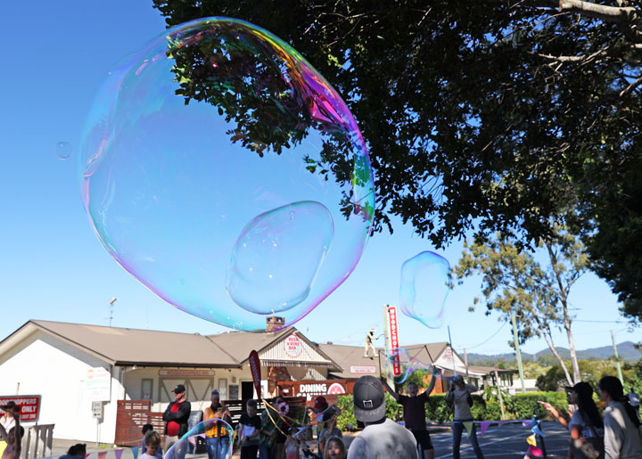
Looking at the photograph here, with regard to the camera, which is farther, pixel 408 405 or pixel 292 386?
pixel 292 386

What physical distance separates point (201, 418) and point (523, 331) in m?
25.1

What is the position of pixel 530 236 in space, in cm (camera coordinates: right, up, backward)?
(369, -13, -836)

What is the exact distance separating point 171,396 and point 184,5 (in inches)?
743

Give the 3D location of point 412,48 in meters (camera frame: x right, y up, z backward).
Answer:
(1.37, 2.71, -7.12)

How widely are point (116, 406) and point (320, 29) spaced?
18.2m

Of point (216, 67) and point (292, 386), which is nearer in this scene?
point (216, 67)

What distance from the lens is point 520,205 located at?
332 inches

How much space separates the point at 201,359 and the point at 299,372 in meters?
6.77

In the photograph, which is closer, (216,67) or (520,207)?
(216,67)

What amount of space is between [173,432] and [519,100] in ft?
26.0

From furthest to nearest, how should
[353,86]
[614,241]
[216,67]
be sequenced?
1. [614,241]
2. [353,86]
3. [216,67]

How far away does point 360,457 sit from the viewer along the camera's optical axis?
9.30ft

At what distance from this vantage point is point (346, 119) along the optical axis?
449 centimetres

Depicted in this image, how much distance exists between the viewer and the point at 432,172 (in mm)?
7930

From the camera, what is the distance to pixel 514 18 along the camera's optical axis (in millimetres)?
7461

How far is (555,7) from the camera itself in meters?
5.71

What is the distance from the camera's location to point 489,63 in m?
7.43

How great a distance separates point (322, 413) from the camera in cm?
659

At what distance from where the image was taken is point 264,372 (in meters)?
25.9

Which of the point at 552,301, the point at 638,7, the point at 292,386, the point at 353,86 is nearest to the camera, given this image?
the point at 638,7

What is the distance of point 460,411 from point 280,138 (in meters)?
6.42

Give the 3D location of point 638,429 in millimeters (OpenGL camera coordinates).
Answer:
(2688, -1689, -4020)
